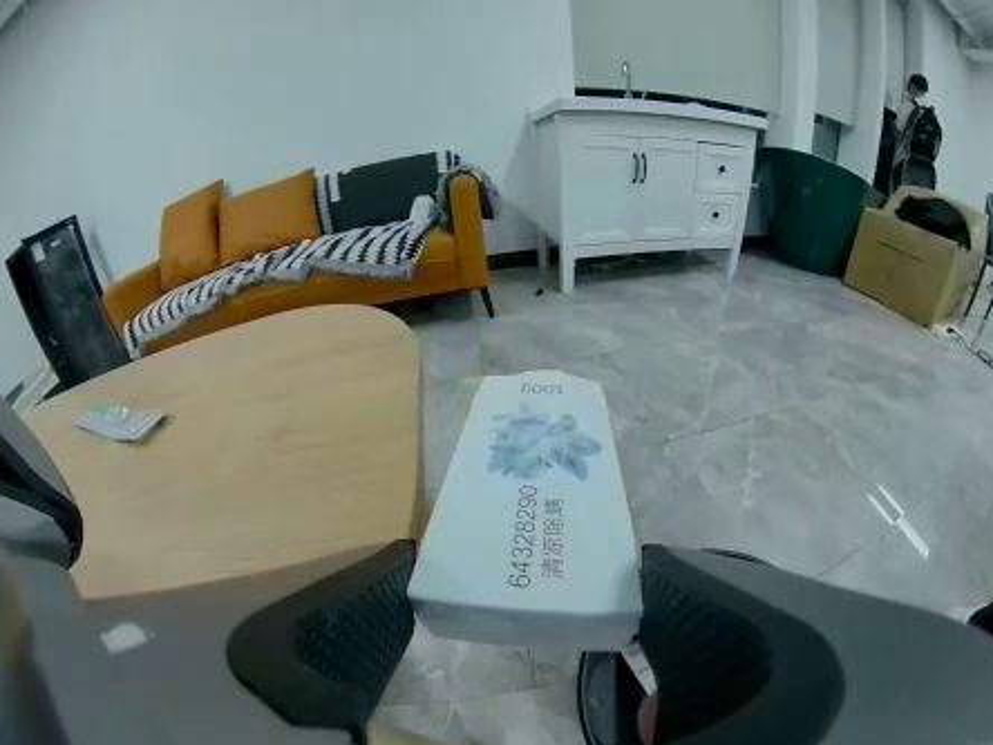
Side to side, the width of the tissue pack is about 2.4 inches.
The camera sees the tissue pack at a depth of 4.1 inches.
